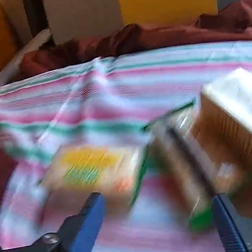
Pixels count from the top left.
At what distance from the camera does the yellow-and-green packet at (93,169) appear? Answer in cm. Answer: 18.2cm.
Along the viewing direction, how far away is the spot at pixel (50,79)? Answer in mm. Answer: 407mm.
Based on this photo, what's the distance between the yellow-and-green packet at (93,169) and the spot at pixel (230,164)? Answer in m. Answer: 0.114m.
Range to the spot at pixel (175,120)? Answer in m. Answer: 0.193m.
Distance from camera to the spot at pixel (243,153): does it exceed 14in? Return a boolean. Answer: False
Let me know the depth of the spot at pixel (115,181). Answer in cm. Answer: 17.0cm.
